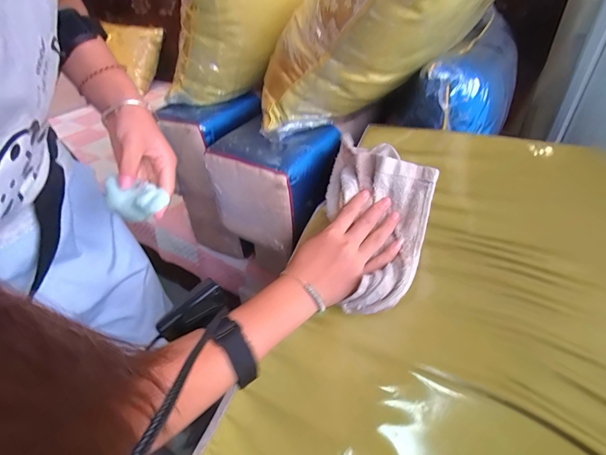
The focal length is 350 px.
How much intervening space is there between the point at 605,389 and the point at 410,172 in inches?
10.52

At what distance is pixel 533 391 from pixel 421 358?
3.65 inches

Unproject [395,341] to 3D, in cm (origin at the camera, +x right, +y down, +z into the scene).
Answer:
(9.6, 11.7, 36.2)

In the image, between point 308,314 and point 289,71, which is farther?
point 289,71

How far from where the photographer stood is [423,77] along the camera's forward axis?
0.424m

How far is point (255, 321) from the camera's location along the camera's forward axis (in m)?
0.344

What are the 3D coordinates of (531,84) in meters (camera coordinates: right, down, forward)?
(0.694, -0.432, 1.063)

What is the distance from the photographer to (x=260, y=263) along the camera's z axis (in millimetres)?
741

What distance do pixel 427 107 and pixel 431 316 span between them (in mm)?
262

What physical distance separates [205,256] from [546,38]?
113.2cm

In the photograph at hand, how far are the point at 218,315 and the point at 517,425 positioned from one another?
10.70 inches

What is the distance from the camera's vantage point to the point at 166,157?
1.311 ft

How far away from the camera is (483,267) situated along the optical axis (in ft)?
1.154

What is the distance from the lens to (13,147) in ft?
0.748

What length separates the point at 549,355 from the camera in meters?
0.295

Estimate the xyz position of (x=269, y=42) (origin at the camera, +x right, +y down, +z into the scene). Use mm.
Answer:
(-54, -293, 553)

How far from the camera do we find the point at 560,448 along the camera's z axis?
0.889 ft

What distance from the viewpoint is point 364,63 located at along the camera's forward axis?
0.422 metres

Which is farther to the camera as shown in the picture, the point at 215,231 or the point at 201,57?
the point at 215,231

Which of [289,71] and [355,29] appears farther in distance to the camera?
[289,71]

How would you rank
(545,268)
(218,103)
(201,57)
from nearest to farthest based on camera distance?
(545,268)
(201,57)
(218,103)

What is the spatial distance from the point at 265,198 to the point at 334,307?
181mm

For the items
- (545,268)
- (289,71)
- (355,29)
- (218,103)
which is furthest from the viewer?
(218,103)
